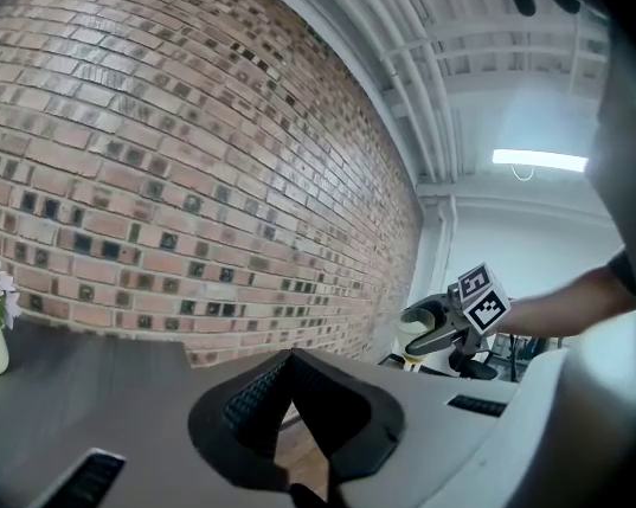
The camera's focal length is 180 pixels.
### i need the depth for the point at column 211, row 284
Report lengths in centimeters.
49.1 centimeters

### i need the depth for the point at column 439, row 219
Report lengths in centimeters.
247.2 centimeters

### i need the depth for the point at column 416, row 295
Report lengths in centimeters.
271.9 centimeters

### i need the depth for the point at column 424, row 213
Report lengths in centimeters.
287.3 centimeters

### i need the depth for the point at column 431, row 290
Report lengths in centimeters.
235.4 centimeters

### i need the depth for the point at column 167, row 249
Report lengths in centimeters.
38.2 centimeters

